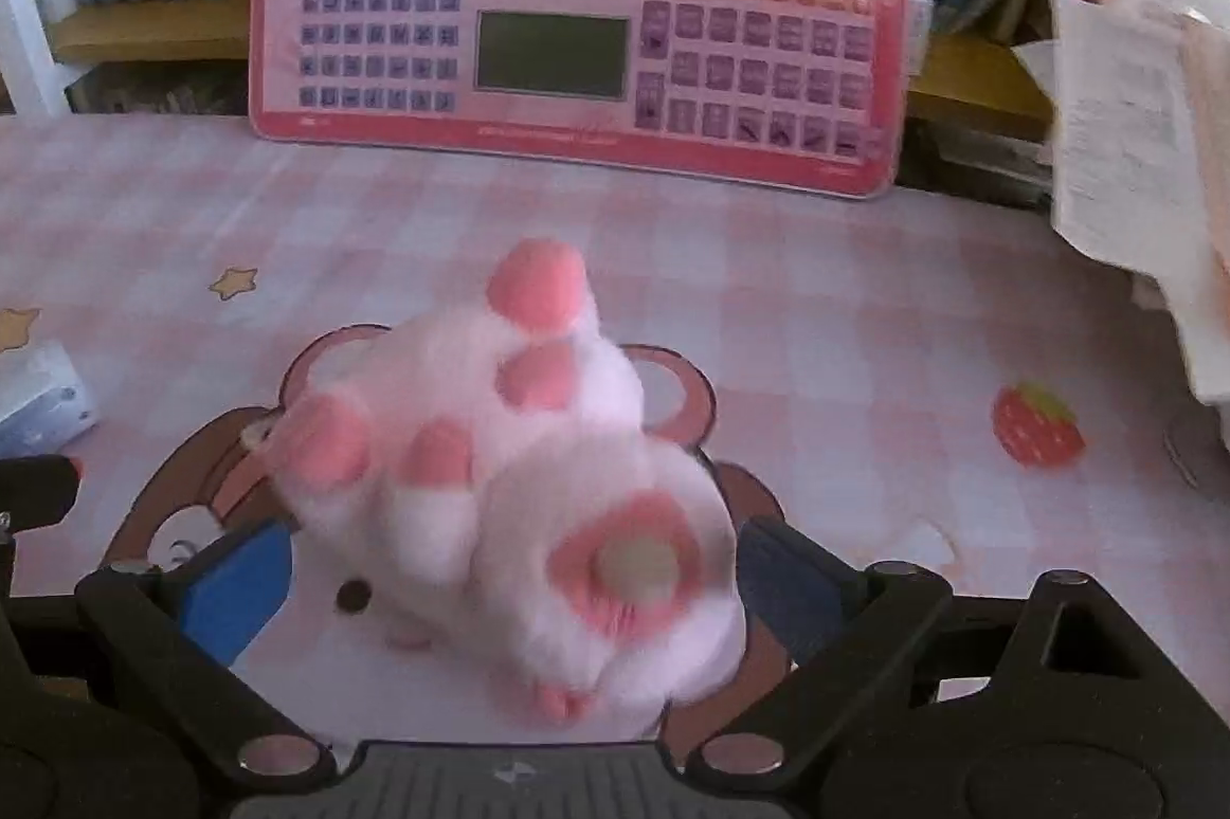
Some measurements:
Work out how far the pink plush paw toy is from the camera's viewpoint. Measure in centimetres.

15.1 cm

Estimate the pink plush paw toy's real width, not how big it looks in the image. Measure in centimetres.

6.4 cm

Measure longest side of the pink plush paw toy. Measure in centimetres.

9.7 cm

